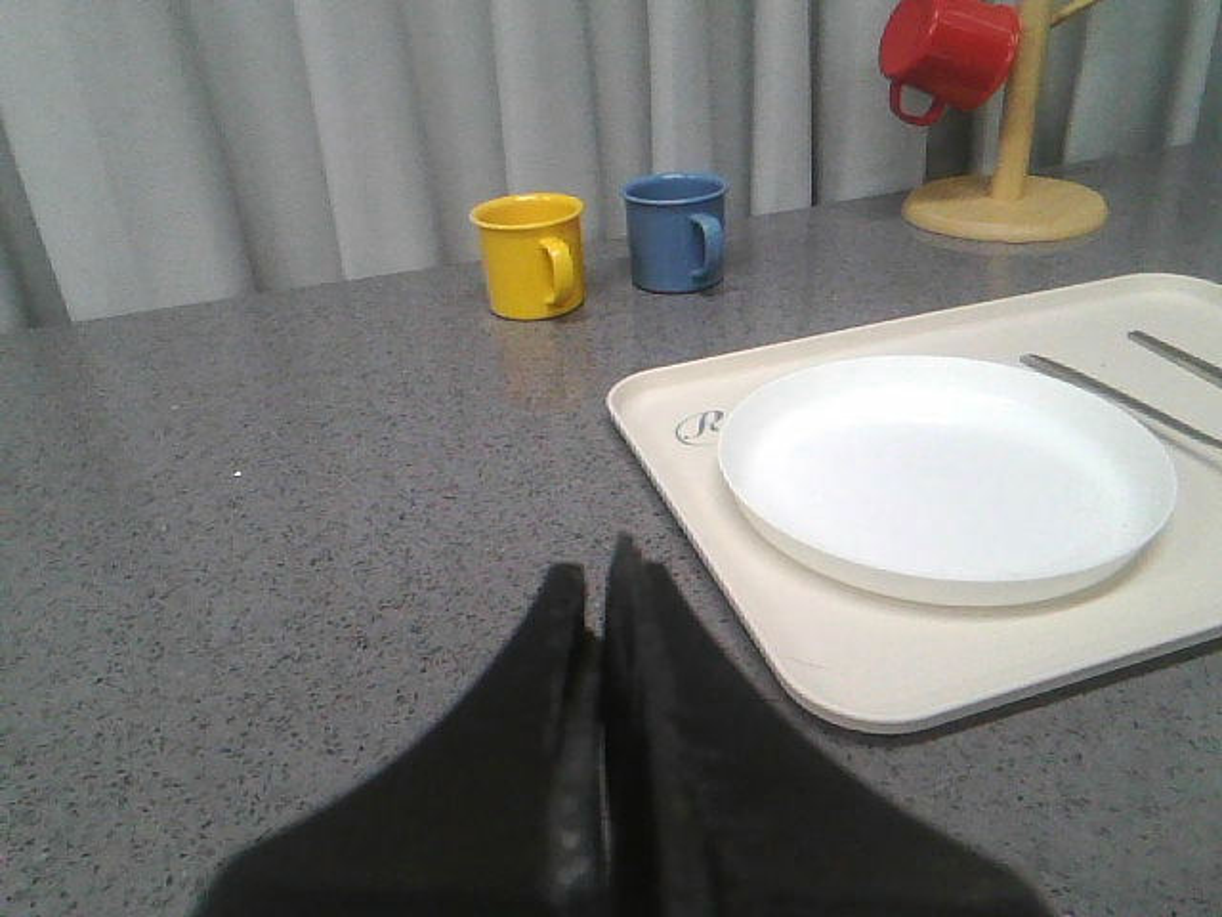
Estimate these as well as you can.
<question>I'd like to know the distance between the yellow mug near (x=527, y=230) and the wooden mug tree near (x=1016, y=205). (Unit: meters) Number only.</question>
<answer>0.399</answer>
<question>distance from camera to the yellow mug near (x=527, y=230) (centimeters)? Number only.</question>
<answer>59.9</answer>
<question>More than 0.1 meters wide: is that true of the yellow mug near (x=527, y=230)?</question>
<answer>no</answer>
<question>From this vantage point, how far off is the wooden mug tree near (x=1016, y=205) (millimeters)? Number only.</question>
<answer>738</answer>
